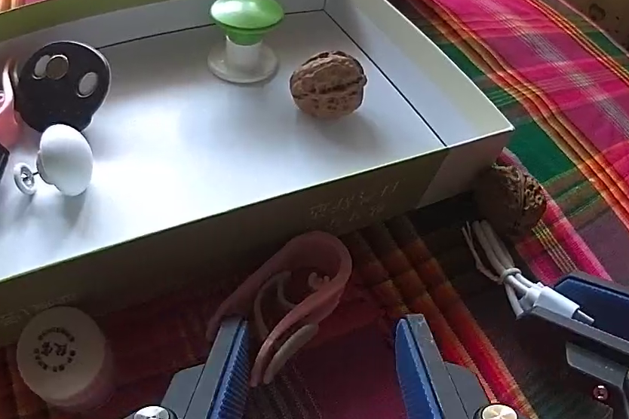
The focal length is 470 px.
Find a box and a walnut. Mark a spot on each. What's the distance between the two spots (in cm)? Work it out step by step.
Box: at (210, 172), depth ≈ 17.0 cm
Walnut: at (328, 84), depth ≈ 18.0 cm
Gap in the image plane ≈ 5.7 cm
Depth gap = 18.0 − 17.0 = 1.0 cm
Distance = √(gap in the image plane² + depth gap²) = √(5.7² + 1.0²) = 5.8 cm
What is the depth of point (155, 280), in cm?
12.4
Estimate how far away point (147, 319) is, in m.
0.131
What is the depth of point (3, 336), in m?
0.109
